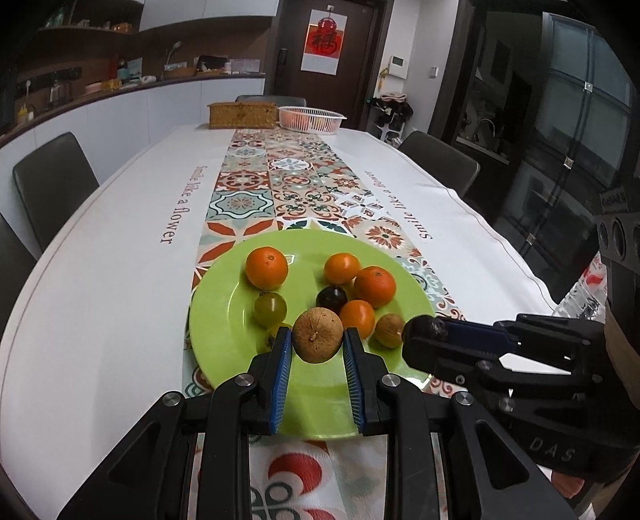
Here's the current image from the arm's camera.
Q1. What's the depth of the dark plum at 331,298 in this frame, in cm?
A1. 20.5 cm

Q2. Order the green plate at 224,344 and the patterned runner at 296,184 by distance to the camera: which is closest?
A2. the green plate

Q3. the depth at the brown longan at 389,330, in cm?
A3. 18.8 cm

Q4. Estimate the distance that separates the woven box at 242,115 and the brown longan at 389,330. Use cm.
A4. 87.9 cm

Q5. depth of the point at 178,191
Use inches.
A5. 14.1 in

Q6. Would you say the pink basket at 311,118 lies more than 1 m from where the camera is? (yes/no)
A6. no

